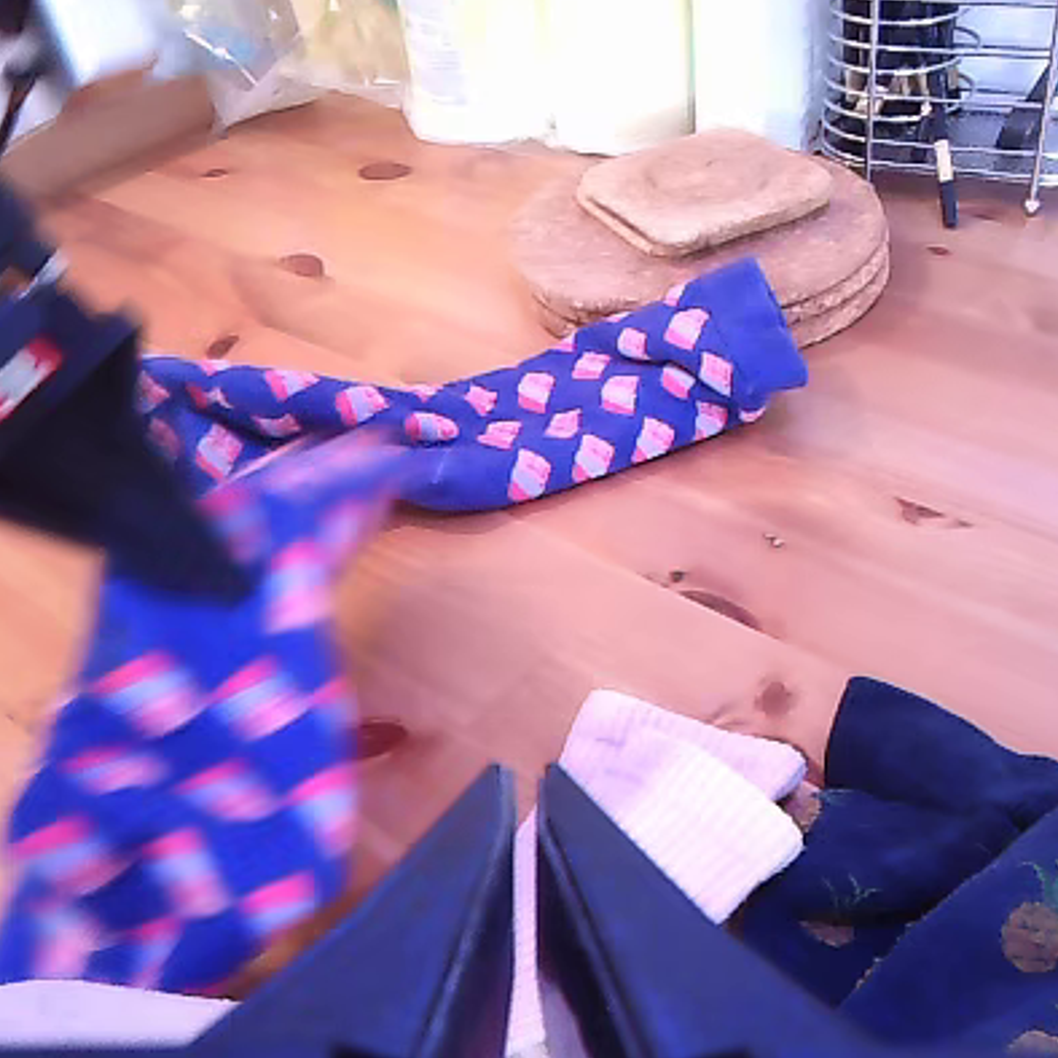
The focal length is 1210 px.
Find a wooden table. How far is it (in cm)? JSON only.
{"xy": [1027, 436], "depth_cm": 48.7}
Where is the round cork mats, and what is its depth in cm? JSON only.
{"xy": [597, 264], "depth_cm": 57.9}
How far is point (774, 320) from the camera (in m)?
0.498
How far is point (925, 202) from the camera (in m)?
0.659
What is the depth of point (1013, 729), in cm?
37.4
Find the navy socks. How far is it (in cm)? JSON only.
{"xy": [1048, 895], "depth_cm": 27.7}
